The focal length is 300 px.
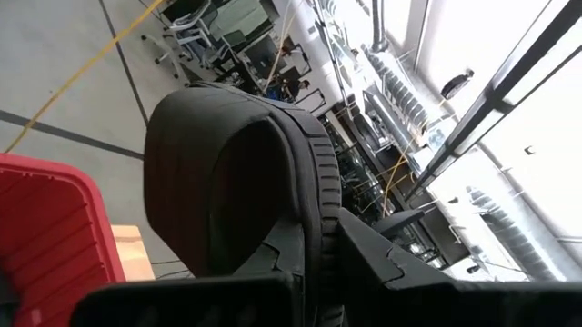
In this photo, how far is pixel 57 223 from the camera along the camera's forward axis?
43.9 centimetres

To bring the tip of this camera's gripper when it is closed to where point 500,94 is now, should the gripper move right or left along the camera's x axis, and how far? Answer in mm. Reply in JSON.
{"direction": "right", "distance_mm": 1131}

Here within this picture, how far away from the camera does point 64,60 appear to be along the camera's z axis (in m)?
2.321

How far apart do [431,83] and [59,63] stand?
4.256 metres

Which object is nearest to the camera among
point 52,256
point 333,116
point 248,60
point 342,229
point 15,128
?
point 342,229

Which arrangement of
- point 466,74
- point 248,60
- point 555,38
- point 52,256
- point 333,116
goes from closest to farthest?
point 52,256
point 555,38
point 466,74
point 248,60
point 333,116

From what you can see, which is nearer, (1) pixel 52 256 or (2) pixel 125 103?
(1) pixel 52 256

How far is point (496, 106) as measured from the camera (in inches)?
68.46

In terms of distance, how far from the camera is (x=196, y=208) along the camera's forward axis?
0.403 feet

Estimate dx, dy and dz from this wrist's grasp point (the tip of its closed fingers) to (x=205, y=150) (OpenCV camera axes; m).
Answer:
(-0.044, -0.025, 0.006)

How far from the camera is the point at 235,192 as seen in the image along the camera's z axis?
0.133 m

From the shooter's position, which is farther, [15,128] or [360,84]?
[360,84]

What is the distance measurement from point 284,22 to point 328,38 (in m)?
0.782

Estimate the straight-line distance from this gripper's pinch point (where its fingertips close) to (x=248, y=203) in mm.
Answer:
35

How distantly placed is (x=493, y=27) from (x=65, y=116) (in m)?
3.598

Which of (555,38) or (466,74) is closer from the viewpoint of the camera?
(555,38)

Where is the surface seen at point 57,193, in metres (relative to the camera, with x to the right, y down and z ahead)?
(-0.350, 0.039, 0.434)

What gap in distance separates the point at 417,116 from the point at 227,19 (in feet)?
10.615

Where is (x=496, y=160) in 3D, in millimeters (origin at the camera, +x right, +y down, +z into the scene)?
(2588, -80, 3727)

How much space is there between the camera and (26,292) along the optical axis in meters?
0.431

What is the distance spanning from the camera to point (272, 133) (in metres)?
0.105

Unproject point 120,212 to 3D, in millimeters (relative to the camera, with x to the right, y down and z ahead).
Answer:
(-1165, 307, 1972)

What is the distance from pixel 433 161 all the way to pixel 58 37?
13.233ft

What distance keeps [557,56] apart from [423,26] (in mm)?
2890

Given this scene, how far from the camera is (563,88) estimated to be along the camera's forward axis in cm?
229.8

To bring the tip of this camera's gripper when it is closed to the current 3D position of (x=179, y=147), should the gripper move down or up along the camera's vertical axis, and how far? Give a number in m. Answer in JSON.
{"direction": "up", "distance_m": 0.027}

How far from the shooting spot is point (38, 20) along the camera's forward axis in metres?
2.318
